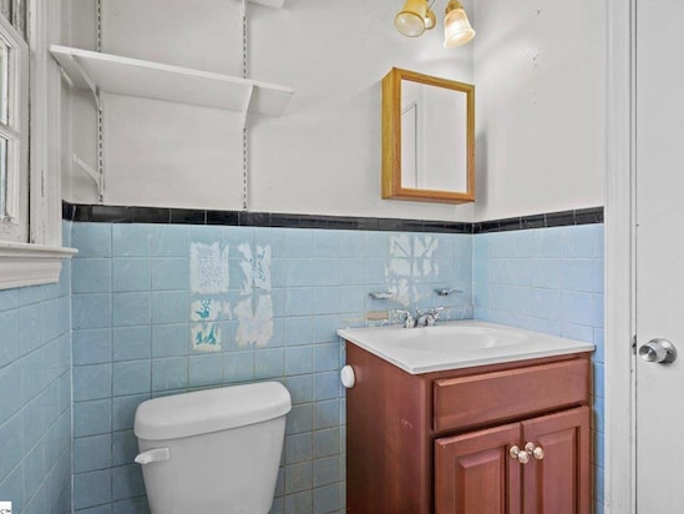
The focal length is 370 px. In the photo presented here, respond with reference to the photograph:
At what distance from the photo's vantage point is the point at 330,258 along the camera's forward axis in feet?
4.81

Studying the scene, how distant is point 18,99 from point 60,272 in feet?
1.46

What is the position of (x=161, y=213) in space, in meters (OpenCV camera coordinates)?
(-0.61, -0.15, 1.26)

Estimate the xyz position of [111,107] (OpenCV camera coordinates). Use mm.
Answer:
(-751, -486, 1215)

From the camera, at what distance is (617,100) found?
1.10 m

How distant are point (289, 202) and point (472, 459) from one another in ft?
3.40

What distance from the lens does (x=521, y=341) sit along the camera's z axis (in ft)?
4.27

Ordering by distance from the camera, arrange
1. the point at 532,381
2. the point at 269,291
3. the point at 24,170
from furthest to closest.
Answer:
the point at 269,291, the point at 532,381, the point at 24,170

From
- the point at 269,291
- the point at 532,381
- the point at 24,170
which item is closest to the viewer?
the point at 24,170

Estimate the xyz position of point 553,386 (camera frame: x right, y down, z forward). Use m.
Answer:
(0.66, 0.40, 1.14)

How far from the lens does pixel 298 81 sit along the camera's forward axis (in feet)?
4.73

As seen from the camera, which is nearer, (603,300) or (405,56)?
(603,300)

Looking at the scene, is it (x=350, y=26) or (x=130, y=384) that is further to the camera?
(x=350, y=26)

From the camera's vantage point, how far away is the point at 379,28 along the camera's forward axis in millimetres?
1565

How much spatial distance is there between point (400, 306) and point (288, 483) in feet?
2.63

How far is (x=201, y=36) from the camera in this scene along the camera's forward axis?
1317 mm

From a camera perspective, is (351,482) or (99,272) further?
(351,482)

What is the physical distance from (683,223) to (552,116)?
0.60 metres

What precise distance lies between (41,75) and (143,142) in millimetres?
309

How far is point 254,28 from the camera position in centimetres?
138

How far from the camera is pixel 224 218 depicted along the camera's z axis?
1328mm

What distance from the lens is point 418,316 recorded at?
5.09ft

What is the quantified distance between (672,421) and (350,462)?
3.38 feet
